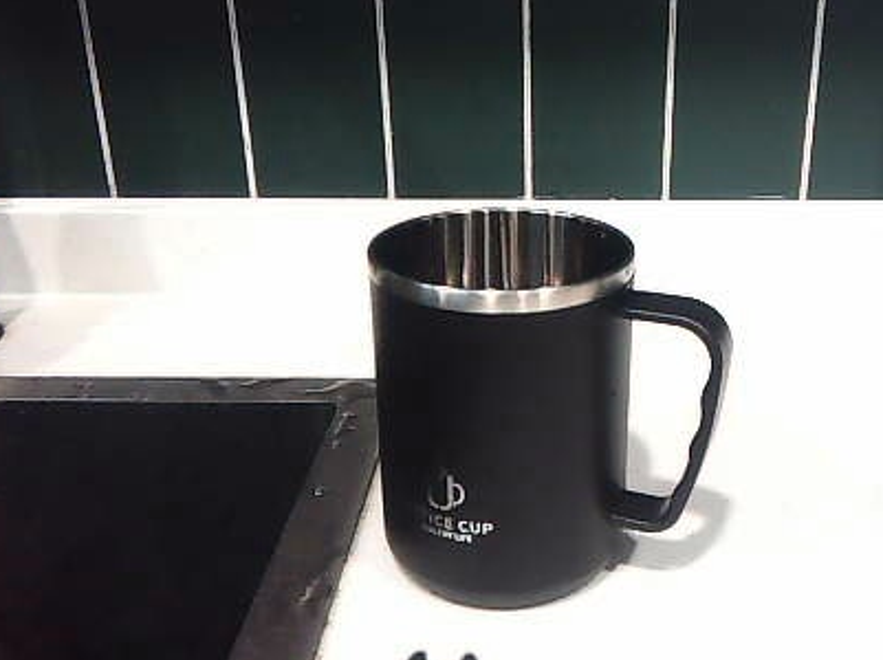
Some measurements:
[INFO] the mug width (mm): 104
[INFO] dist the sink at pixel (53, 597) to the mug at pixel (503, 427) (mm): 300
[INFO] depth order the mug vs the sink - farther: sink
